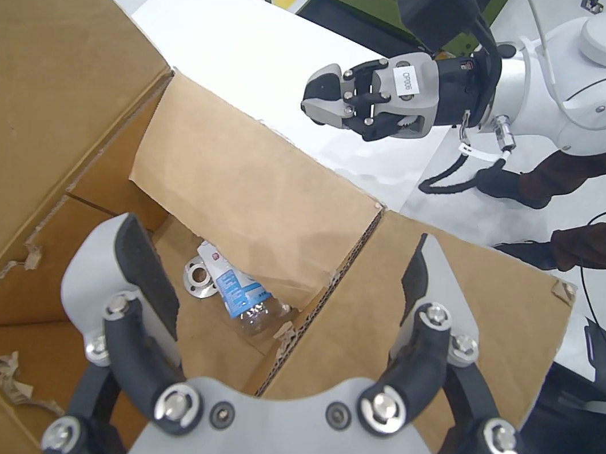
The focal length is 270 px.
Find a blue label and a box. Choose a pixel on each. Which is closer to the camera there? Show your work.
Blue label: at (238, 298), depth ≈ 28.8 cm
Box: at (4, 213), depth ≈ 22.0 cm
Comparison: 22.0 < 28.8
Answer: box
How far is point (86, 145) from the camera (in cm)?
24.7
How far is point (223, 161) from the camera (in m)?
0.259
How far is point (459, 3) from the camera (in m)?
0.144
